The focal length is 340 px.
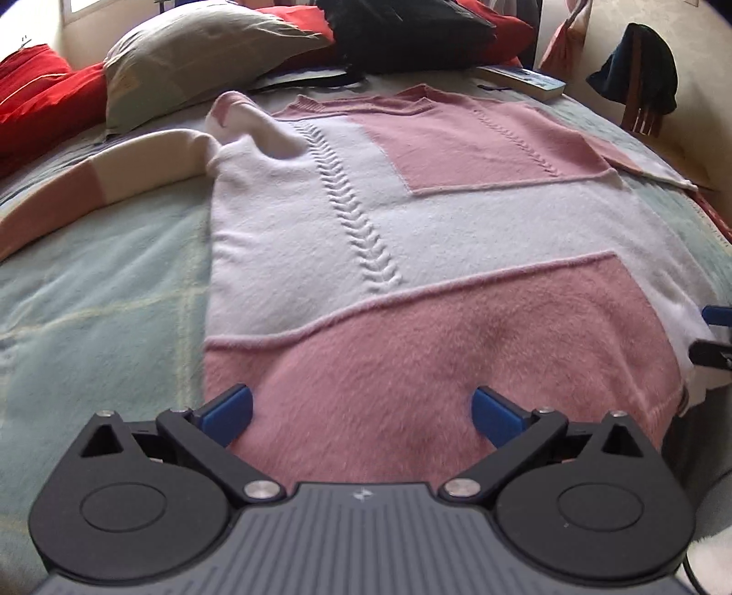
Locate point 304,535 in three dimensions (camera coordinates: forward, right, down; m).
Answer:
(0.045, -0.009, 0.036)

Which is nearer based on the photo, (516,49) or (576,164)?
(576,164)

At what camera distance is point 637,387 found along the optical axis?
0.156m

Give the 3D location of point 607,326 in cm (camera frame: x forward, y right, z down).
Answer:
(17.8, 15.8, 1.2)

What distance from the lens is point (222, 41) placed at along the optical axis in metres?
0.443

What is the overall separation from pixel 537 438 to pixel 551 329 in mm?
119

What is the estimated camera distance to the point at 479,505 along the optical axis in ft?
0.174

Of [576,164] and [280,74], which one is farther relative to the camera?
[280,74]

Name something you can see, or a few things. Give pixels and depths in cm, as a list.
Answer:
- bed (100, 293): 18.6 cm

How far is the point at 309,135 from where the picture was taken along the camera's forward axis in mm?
319

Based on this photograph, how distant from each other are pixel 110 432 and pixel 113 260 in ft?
0.622

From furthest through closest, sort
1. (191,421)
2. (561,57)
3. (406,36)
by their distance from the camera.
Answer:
(561,57)
(406,36)
(191,421)

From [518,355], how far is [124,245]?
0.286m

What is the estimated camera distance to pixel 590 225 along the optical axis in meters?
0.244

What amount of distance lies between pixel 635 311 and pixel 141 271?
1.152 feet

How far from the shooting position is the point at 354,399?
14.6cm

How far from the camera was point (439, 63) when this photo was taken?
0.581m

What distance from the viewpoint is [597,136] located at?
46.1 centimetres
